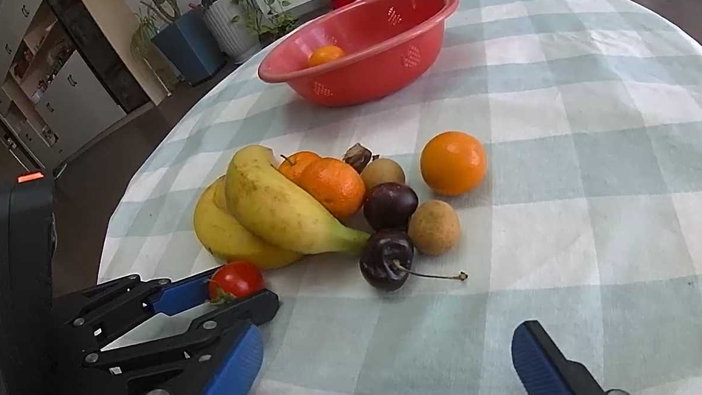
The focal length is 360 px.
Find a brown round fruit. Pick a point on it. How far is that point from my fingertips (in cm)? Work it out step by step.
Where the fingertips would meet: pixel (388, 327), depth ≈ 12.9 cm
Brown round fruit: pixel (434, 224), depth ≈ 17.3 cm
Forward = object depth - fingertip depth = 17.3 - 12.9 = 4.4 cm
Right of the fingertips ≈ 2.3 cm
Down from the fingertips ≈ -3.8 cm
Straight-line distance = sqrt(forward^2 + right^2 + down^2) = sqrt(4.4^2 + 2.3^2 + (-3.8)^2) = 6.3 cm
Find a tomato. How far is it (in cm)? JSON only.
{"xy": [235, 280], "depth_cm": 18.3}
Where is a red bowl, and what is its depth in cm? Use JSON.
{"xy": [408, 16], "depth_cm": 34.1}
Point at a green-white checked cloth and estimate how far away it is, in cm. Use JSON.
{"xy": [627, 213], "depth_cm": 15.8}
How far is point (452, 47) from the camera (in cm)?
32.2
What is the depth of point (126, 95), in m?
2.557
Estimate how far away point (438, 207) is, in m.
0.177
